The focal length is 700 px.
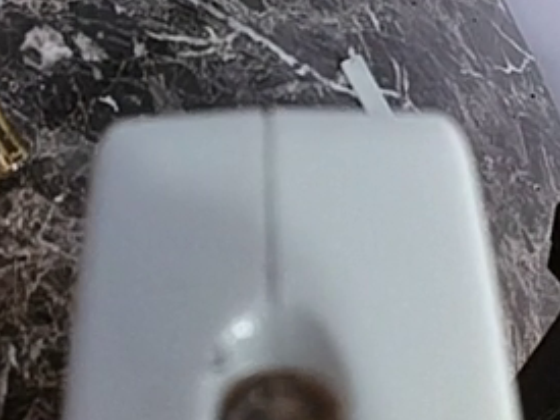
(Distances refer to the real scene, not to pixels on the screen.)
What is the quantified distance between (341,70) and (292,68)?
0.041 metres

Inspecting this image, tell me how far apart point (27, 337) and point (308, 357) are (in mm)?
88

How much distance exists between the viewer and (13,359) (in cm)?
13.0

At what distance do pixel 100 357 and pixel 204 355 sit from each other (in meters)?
0.010

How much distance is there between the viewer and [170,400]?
64mm

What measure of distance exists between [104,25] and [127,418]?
0.148m

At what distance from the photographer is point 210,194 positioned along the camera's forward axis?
72 millimetres

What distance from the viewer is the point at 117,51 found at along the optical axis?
0.613 ft

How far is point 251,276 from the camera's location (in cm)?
6.8

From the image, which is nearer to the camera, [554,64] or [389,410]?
[389,410]

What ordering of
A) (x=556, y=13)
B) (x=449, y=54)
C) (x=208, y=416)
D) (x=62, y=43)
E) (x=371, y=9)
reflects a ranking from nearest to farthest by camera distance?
1. (x=208, y=416)
2. (x=62, y=43)
3. (x=371, y=9)
4. (x=449, y=54)
5. (x=556, y=13)

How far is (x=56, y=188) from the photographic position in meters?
0.154

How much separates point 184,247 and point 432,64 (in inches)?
13.93

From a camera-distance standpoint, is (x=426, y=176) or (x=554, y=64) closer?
(x=426, y=176)

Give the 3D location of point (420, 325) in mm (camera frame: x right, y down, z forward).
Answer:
(14, 11, 67)

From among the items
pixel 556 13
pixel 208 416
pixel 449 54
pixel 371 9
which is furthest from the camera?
pixel 556 13

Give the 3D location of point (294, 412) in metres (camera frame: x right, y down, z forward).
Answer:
(0.001, 0.019, 0.064)

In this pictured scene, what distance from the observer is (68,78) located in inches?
6.65

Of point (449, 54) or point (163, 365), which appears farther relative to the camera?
point (449, 54)

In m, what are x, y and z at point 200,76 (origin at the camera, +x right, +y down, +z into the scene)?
(-0.025, -0.041, 0.214)

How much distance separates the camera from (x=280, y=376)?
65 mm

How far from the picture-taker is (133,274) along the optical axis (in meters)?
0.069
